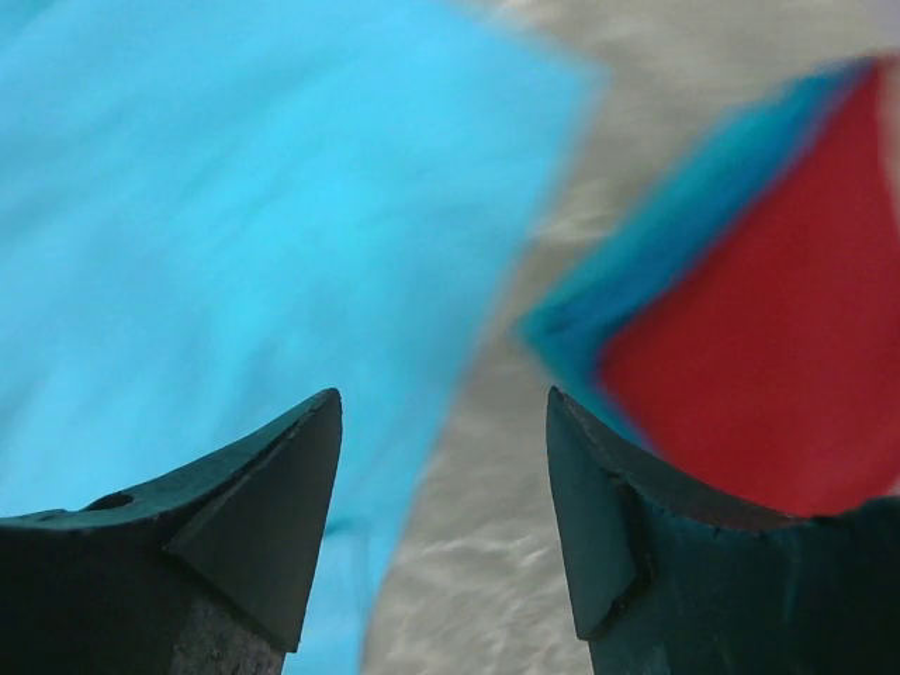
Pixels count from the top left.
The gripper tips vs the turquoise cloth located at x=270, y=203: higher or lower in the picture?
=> Lower.
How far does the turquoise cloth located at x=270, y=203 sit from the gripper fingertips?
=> 13 centimetres.
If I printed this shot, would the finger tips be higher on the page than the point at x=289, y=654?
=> Yes.
